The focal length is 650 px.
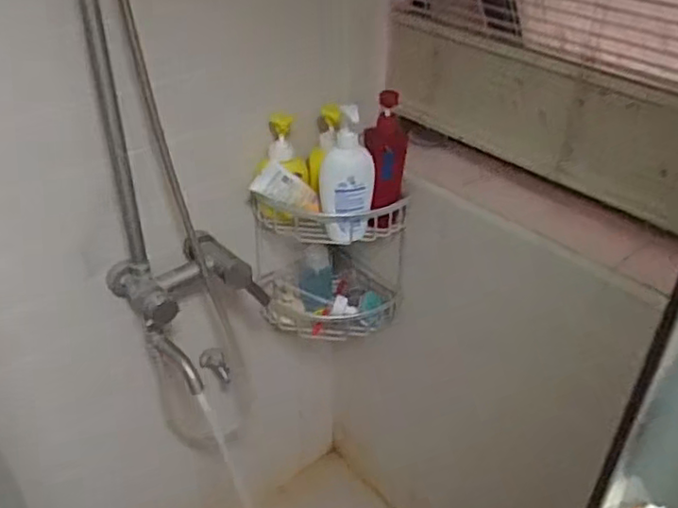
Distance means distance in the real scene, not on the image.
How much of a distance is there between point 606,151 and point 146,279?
726 millimetres

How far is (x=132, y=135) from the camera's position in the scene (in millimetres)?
1019

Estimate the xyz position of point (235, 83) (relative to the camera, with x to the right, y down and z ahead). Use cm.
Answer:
(-22.5, -37.1, 141.1)

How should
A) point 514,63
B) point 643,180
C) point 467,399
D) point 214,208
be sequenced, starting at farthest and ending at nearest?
point 214,208, point 467,399, point 514,63, point 643,180

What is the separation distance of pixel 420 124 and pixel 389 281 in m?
0.338

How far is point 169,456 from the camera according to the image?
1.295 meters

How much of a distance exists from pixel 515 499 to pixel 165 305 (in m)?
0.843

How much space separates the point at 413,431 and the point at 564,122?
32.79 inches

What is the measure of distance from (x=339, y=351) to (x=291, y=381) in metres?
0.146

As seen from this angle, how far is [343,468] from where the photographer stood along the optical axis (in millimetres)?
1689

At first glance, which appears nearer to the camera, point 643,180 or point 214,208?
point 643,180

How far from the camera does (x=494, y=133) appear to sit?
45.12 inches

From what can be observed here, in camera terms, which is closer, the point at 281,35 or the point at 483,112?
the point at 483,112

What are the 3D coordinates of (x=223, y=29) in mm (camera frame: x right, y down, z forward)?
(-245, -474, 1373)

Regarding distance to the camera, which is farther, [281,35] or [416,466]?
[416,466]

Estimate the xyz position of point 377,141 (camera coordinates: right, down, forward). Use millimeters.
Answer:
(66, -195, 1124)

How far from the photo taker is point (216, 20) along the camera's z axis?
1.369m

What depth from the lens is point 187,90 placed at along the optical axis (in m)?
1.452

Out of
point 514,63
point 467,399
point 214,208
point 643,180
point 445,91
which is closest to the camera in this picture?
point 643,180

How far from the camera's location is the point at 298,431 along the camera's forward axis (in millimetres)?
1662

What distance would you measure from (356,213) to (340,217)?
2.9cm

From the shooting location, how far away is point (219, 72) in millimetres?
1415

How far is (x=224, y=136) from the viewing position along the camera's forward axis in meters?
1.463
